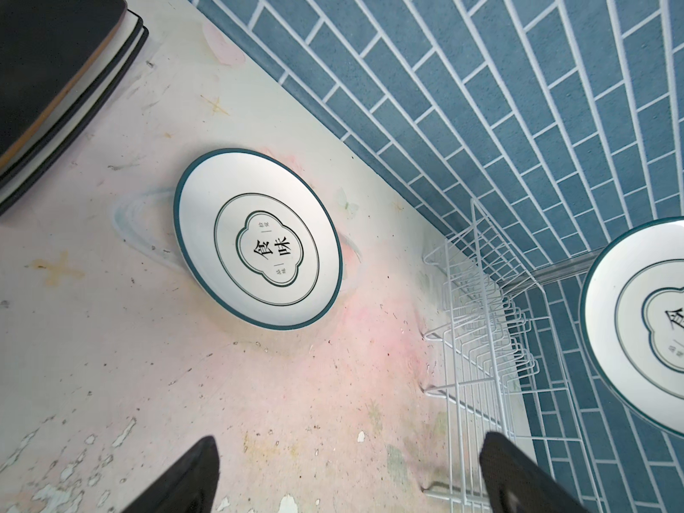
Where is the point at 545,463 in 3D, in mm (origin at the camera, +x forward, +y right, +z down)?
(597, 456, 433)

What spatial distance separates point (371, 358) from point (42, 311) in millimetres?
292

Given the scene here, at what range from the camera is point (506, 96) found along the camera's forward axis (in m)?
0.44

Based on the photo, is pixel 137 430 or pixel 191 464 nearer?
pixel 191 464

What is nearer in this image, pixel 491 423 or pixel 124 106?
pixel 124 106

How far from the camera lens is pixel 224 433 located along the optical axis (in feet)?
0.70

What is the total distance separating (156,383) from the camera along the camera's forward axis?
19.8 centimetres

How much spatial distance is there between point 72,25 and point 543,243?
33.24 inches

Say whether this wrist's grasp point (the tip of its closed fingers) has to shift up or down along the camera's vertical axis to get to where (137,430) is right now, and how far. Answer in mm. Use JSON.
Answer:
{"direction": "down", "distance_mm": 47}

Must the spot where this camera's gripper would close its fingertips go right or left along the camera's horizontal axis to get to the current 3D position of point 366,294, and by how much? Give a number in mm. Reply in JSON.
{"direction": "right", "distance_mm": 32}

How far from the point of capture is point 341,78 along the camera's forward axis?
44.4 centimetres

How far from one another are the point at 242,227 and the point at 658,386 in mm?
471

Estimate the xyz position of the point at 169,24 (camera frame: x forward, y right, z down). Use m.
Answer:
(0.330, -0.182, -0.228)

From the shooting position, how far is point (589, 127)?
46.6cm

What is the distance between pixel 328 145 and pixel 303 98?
0.08 meters

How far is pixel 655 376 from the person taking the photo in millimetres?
297

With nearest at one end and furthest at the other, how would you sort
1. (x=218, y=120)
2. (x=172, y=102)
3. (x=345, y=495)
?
(x=345, y=495), (x=172, y=102), (x=218, y=120)

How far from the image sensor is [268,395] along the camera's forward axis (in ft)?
0.81

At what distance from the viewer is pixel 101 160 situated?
233 mm

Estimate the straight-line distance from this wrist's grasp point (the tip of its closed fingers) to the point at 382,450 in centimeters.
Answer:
26.8

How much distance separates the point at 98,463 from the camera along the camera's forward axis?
0.539ft

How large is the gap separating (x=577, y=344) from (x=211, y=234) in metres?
0.81

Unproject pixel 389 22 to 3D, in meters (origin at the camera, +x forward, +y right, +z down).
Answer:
(0.386, 0.060, -0.274)

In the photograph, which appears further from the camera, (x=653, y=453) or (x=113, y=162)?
(x=653, y=453)

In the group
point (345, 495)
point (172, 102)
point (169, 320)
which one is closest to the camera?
point (169, 320)

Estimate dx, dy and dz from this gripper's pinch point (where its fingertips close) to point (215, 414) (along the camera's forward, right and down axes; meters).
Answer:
(0.125, -0.098, 0.054)

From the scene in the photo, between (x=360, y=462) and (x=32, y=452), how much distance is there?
25.1cm
